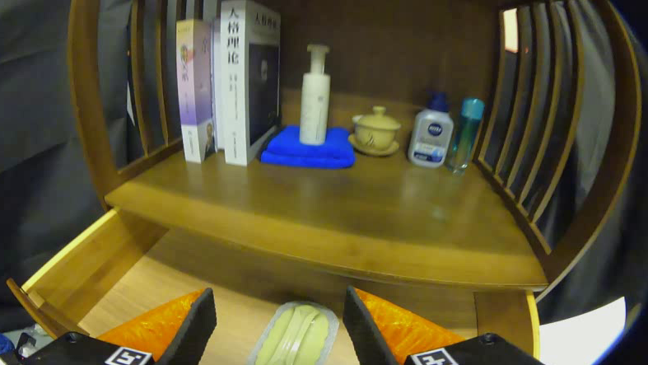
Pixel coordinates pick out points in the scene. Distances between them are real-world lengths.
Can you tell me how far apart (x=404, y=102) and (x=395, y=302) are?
37.8cm

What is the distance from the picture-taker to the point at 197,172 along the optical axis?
33.3 cm

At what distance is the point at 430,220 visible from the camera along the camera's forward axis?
288 mm

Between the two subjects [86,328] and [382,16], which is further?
[382,16]

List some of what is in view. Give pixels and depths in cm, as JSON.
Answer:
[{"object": "countertop", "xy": [329, 210], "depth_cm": 28.8}, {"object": "slim teal bottle", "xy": [464, 132], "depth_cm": 38.9}, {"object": "saucer", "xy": [386, 152], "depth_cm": 42.9}, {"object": "open drawer", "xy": [116, 277], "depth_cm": 25.3}, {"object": "folded blue cloth", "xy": [307, 149], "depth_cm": 37.6}, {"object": "pump bottle", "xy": [315, 98], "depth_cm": 38.9}]

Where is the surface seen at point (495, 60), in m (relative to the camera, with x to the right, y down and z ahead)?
(0.326, -0.254, 0.371)

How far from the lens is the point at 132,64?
25.3 centimetres

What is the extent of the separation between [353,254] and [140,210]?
230mm

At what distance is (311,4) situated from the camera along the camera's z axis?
39.1 cm

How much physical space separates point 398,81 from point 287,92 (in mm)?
209

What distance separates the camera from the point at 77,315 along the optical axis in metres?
0.178

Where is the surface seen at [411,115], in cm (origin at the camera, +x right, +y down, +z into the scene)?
(16.5, -14.1, 47.0)

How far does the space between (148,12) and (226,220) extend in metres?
0.875

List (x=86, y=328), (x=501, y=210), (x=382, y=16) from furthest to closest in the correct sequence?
(x=382, y=16) > (x=501, y=210) > (x=86, y=328)

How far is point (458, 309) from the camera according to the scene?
0.282 meters

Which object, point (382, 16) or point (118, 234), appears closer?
point (118, 234)

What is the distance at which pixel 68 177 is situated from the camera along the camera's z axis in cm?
53.1

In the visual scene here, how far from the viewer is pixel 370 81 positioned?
45.4 centimetres
